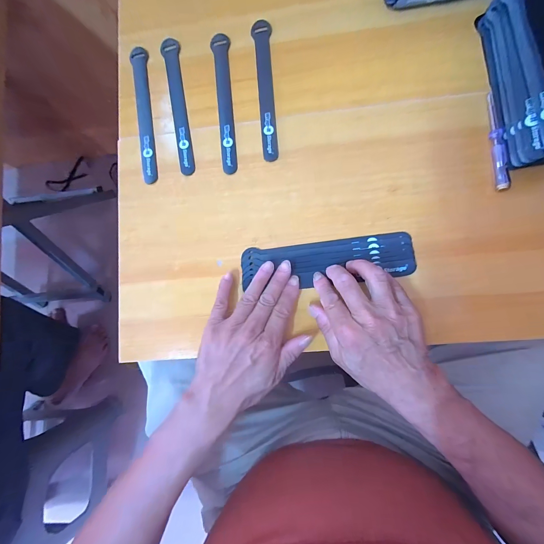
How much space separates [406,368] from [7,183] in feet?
4.253

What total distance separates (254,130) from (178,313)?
0.259m

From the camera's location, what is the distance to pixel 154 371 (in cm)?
36.3

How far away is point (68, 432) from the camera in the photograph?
2.226 feet

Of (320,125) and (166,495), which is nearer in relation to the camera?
(166,495)

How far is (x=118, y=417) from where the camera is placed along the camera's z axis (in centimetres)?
84.2

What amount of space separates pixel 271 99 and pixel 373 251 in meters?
0.240

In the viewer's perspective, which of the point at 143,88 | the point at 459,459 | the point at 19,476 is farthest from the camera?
the point at 19,476

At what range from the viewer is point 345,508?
251 mm

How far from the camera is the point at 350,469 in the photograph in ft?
0.933

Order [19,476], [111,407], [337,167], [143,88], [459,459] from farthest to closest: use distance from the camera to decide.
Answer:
[111,407], [19,476], [143,88], [337,167], [459,459]

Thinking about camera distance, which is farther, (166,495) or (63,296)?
(63,296)

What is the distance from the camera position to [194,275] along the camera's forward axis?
342mm

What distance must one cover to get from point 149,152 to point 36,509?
2.507ft

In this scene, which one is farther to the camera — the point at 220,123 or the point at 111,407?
the point at 111,407

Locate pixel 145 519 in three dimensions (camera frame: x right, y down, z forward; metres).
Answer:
(-0.120, 0.234, 0.253)

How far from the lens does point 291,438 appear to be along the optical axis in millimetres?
365

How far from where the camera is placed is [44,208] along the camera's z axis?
0.949 m

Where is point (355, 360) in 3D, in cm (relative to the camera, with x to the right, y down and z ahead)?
(8.1, 8.5, 25.8)

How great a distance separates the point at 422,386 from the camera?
253 mm

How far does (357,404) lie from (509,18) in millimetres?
503

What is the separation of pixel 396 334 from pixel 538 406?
10.61 inches

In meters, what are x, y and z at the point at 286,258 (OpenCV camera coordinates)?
(0.018, -0.017, 0.331)
